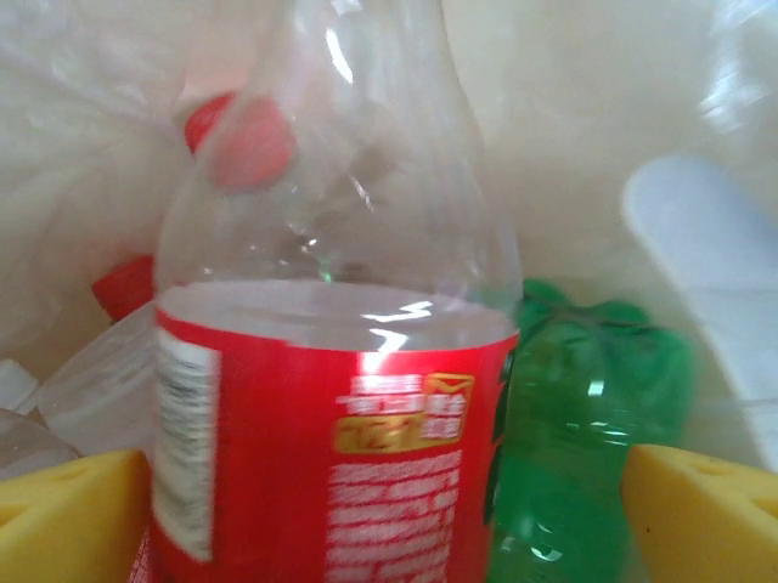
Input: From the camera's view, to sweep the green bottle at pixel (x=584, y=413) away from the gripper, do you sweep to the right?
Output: yes
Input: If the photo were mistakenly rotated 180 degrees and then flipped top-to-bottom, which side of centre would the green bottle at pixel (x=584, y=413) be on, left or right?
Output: left
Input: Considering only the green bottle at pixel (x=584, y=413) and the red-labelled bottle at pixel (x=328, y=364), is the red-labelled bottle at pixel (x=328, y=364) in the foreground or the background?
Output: the foreground
